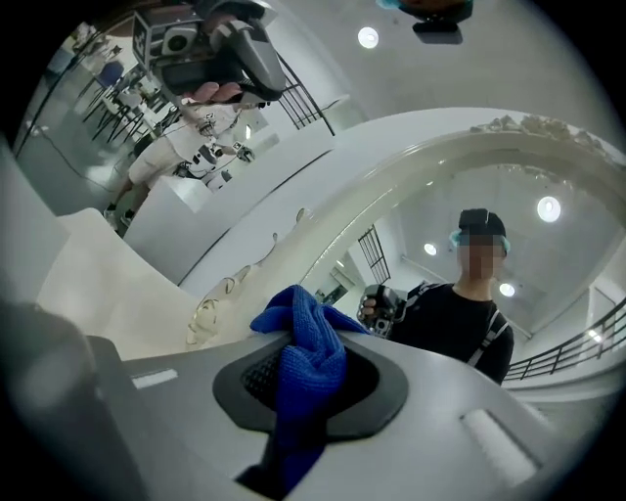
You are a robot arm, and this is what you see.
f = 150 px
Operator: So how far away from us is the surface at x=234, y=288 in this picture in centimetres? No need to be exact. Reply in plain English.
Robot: The camera's distance to the surface at x=234, y=288 comes out to 22 centimetres.
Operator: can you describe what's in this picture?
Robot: a fisheye view of a gripper holding a blue cloth in front of an ornate pale-framed mirror, which reflects a person in a black top and cap with a blurred-out face, in a bright white room.
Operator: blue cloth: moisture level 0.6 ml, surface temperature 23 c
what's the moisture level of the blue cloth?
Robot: 0.6 ml
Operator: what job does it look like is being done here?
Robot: wiping a mirror with a cloth
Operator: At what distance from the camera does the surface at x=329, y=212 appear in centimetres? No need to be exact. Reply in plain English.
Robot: The surface at x=329, y=212 has a depth from the camera of 19 centimetres.
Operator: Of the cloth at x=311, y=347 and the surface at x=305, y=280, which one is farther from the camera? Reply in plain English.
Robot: Of the surface at x=305, y=280 and the cloth at x=311, y=347, the one with the larger depth is the surface at x=305, y=280.
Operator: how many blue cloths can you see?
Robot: there is one blue cloth.
